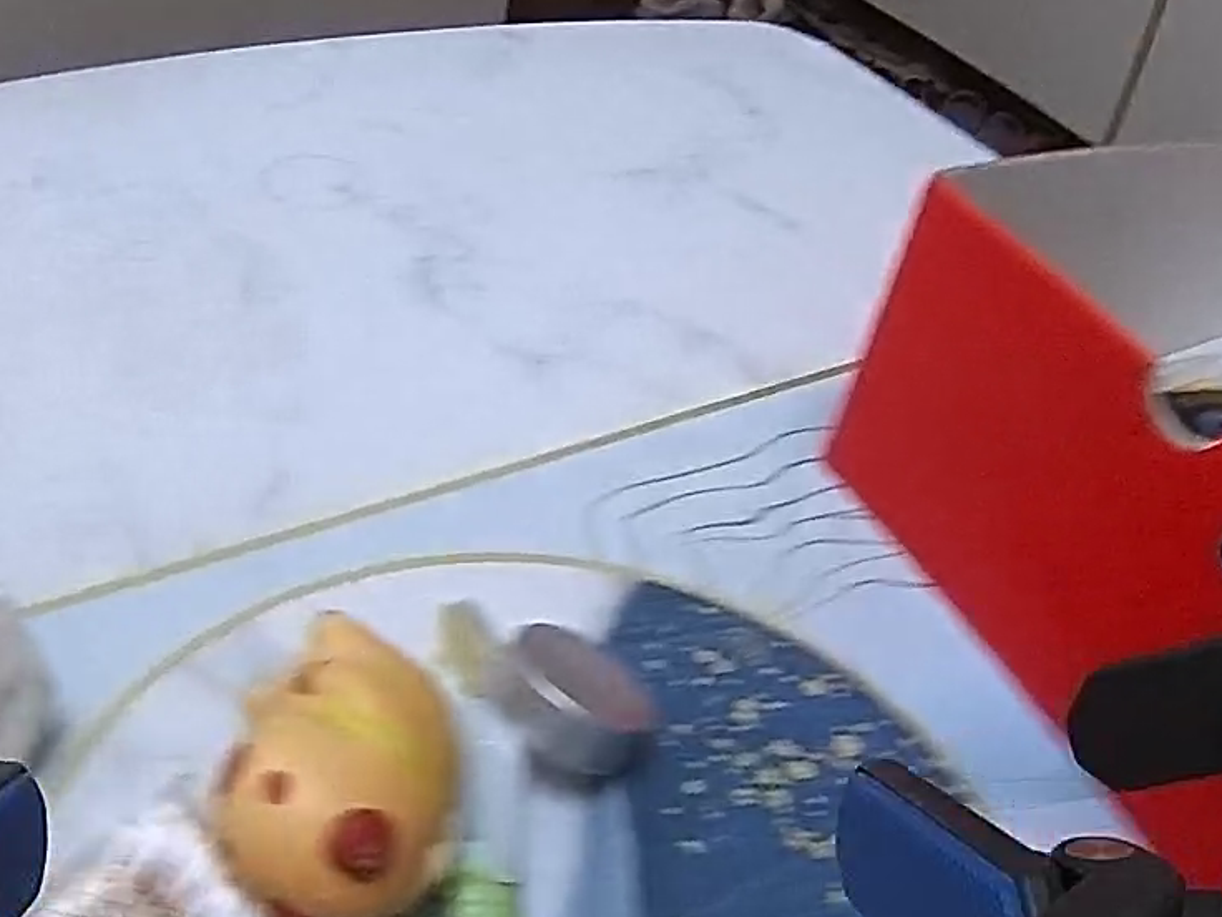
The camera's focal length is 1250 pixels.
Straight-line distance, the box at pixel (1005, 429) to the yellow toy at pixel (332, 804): 21 centimeters.
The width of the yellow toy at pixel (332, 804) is 5 centimeters.
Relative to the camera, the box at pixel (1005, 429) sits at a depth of 32 centimeters.
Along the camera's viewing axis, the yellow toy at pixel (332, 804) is 22 centimeters out.
